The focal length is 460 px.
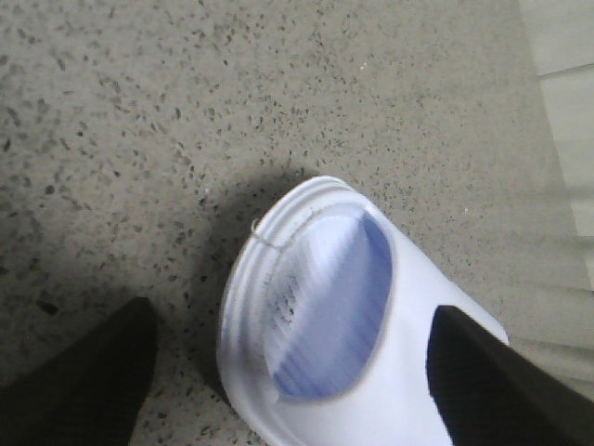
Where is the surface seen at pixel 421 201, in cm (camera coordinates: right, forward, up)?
(7.3, 27.1, 0.2)

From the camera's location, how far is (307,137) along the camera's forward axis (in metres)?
0.192

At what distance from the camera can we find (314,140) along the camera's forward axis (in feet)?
0.639

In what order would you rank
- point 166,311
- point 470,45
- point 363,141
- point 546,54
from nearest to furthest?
point 166,311 → point 363,141 → point 470,45 → point 546,54

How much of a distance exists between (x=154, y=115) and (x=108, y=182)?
0.083 ft

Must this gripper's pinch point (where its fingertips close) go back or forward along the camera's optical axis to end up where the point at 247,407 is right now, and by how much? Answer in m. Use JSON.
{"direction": "forward", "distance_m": 0.023}

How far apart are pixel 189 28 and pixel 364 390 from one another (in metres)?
0.126

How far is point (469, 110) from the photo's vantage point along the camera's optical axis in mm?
330

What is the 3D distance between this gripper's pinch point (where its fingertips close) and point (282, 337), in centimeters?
3.3

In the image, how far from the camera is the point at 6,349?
0.106 metres

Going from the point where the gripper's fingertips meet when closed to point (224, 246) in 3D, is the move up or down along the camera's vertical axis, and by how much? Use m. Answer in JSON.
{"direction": "up", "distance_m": 0.019}

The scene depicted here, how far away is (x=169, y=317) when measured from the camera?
13.9 cm

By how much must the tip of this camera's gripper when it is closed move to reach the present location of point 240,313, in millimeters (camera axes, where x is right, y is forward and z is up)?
(-15, 9, 3)

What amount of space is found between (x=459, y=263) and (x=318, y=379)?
197 millimetres

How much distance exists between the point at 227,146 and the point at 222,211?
0.023 meters

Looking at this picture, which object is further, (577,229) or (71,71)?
(577,229)

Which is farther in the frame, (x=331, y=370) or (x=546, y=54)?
(x=546, y=54)

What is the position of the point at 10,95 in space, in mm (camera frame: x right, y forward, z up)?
(-68, 109, 26)

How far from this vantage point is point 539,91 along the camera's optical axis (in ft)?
1.574

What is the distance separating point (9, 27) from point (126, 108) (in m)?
0.033

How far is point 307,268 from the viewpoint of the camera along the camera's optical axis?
0.160m

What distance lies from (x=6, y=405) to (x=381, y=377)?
0.107m

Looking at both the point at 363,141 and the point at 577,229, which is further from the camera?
the point at 577,229

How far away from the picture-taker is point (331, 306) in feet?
0.556

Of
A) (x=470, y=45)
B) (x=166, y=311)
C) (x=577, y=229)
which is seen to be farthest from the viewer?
(x=577, y=229)

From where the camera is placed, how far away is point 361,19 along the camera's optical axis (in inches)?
8.88

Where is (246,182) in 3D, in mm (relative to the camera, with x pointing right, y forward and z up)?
(-18, 165, 8)
